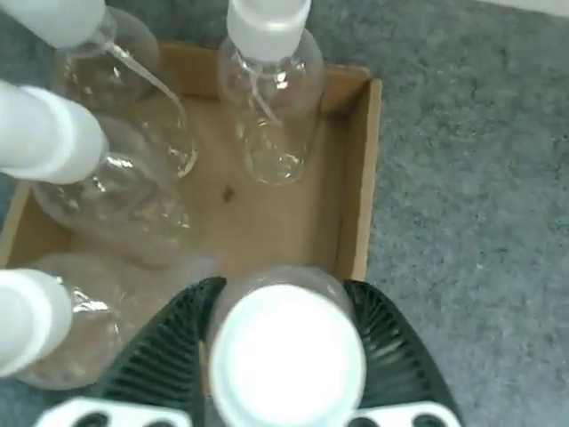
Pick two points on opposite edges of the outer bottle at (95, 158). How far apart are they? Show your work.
Physical size ~ 3.8 cm
Opposite edges: (63, 223), (115, 119)
Apparent size = sqrt((115 - 63)**2 + (223 - 119)**2) = 116 px
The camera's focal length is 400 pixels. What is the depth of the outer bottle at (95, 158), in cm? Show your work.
Distance from the camera = focal length * physical size / apparent size = 400 * 3.8 / 116 = 13.1 cm
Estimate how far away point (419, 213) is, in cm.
22.2
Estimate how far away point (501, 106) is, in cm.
24.2
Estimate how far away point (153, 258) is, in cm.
20.8
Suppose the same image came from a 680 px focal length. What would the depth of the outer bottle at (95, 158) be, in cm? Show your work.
Distance from the camera = focal length * physical size / apparent size = 680 * 3.8 / 116 = 22.3 cm
